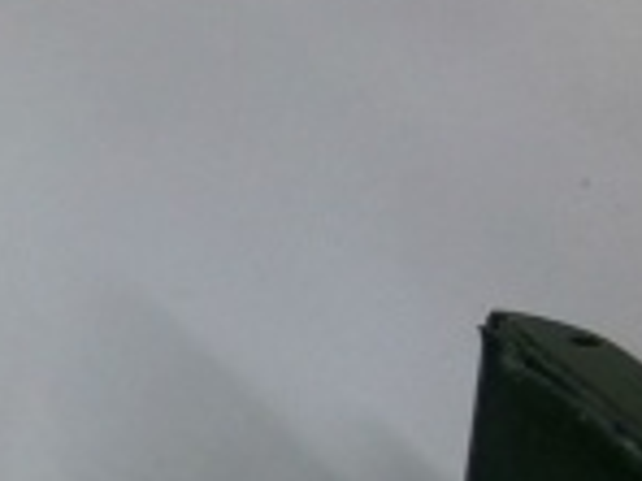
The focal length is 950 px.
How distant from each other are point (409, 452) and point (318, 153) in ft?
0.174

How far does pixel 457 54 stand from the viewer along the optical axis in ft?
0.556

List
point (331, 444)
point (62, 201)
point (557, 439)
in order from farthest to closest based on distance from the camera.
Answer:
1. point (62, 201)
2. point (331, 444)
3. point (557, 439)

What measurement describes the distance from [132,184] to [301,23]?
44 mm

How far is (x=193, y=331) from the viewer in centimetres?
14.4

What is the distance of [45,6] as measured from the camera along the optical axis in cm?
18.4

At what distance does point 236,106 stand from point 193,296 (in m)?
0.038

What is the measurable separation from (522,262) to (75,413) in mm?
70

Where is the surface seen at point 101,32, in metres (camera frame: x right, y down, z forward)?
(-0.042, -0.040, 0.179)

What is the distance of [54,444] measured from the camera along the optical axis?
5.28 inches

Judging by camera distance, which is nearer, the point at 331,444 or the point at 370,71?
the point at 331,444

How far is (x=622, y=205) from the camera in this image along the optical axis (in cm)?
15.2

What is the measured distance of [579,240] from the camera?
0.149 m

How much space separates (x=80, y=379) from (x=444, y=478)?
55mm

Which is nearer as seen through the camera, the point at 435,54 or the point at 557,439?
the point at 557,439

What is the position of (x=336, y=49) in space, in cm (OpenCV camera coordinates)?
(0.2, -3.3, 17.2)

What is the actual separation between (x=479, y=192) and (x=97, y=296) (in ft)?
0.201

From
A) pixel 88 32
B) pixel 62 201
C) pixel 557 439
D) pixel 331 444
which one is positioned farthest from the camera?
pixel 88 32

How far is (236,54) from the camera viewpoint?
0.173 meters

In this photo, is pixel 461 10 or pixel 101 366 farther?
pixel 461 10

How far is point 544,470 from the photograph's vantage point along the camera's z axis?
8.9 centimetres

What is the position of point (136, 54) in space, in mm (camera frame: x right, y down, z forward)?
(-34, -35, 175)

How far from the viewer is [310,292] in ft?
0.479
